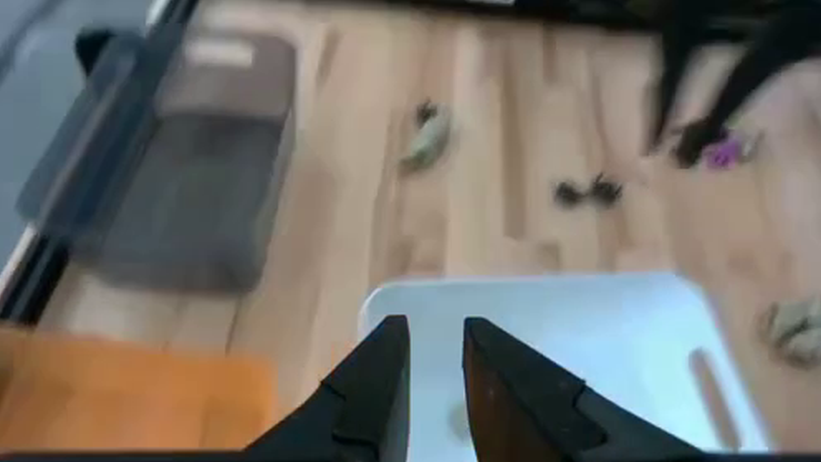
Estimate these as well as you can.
Q: How far is the orange tray seen at (10, 389) from the fingertips, broken down into sideways, up-down and forward-back?
A: 247 millimeters left; 142 millimeters down; 184 millimeters forward
